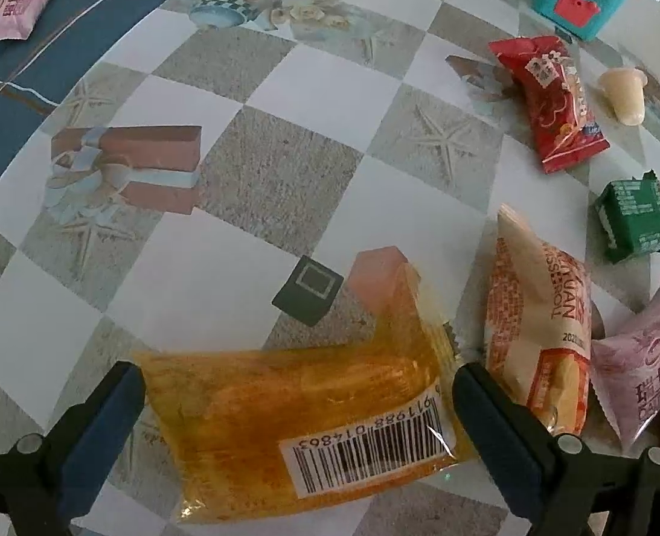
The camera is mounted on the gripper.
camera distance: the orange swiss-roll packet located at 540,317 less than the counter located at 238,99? Yes
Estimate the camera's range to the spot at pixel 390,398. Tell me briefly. That's 103 mm.
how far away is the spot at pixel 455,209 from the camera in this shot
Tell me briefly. It's roughly 168 mm from the lens.
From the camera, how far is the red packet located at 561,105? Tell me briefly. I'd say 163 mm.
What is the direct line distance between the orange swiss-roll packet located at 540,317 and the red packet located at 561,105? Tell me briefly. 128 mm or so.
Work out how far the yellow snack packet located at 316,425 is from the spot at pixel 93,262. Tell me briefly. It comes to 119 mm.
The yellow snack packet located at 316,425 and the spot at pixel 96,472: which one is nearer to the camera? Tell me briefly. The spot at pixel 96,472 sits closer.
